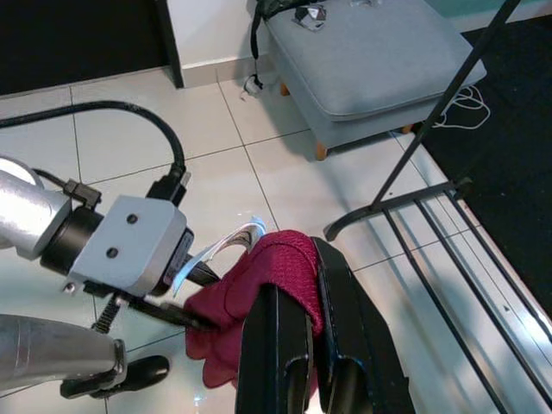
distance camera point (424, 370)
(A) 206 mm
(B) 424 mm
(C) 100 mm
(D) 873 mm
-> D
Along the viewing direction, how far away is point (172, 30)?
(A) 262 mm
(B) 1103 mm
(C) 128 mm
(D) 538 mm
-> B
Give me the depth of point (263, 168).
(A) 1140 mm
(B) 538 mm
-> A
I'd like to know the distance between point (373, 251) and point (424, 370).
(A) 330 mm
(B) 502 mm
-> A
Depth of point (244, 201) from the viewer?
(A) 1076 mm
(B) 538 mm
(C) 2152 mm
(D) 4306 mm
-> A
